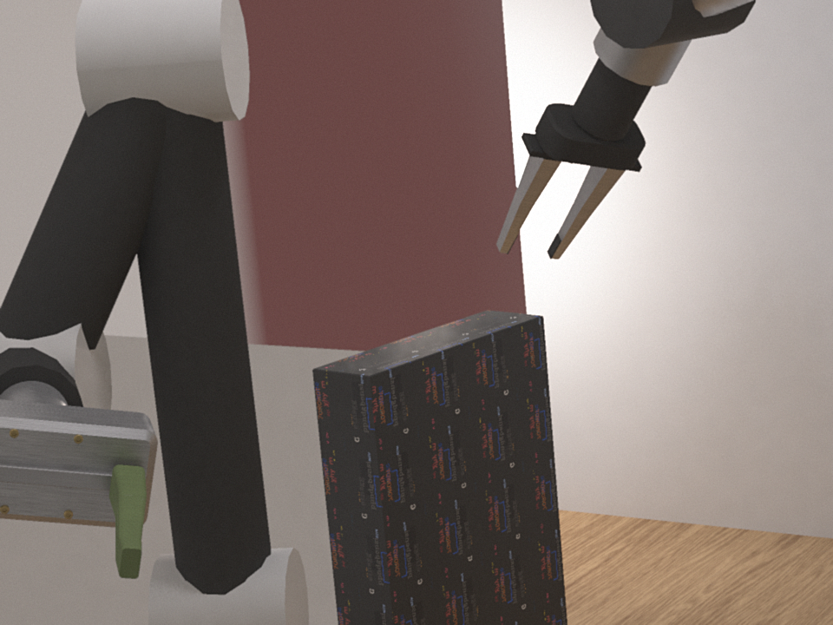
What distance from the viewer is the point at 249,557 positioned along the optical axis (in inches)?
53.63

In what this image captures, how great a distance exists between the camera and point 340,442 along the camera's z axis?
151.9 cm

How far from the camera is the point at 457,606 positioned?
157.5 centimetres

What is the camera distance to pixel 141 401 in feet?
21.571

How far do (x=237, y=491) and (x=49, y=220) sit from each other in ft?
0.677

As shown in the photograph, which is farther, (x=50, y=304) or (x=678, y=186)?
(x=678, y=186)

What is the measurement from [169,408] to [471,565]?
33.6cm

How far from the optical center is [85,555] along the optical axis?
16.845ft

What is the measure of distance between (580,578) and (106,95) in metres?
0.814

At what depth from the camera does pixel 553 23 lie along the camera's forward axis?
2.013m

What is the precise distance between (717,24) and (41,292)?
22.26 inches

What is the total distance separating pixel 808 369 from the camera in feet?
6.400

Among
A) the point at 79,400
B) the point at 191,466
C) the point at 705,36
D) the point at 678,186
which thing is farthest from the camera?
the point at 678,186

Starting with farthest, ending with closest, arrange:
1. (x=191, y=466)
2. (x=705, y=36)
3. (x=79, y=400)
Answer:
1. (x=705, y=36)
2. (x=191, y=466)
3. (x=79, y=400)

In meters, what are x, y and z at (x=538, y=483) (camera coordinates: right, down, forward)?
(0.092, 0.130, 1.636)

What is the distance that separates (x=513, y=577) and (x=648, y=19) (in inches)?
16.75

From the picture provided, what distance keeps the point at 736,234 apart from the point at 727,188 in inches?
1.68

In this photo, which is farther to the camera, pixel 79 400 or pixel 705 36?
pixel 705 36

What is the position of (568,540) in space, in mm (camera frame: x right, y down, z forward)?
(143, 215, 2037)

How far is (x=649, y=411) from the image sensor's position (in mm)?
2051

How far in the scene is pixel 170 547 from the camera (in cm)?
513.5

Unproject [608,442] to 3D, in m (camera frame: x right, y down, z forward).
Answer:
(0.185, 0.125, 2.083)
